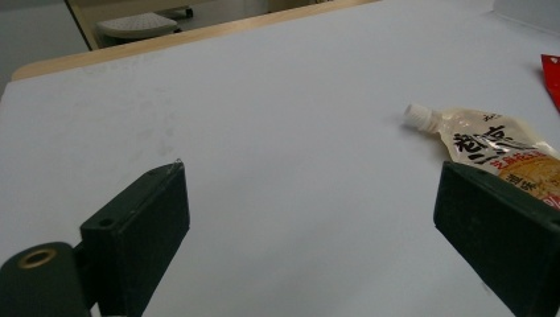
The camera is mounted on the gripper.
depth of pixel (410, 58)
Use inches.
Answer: 13.4 inches.
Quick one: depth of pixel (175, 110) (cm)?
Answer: 26.9 centimeters.
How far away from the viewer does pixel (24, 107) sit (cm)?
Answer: 27.0 centimeters.
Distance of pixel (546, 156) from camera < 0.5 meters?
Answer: Yes.
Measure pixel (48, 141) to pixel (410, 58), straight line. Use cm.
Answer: 37.8 centimeters.
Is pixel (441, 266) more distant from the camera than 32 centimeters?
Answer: No.
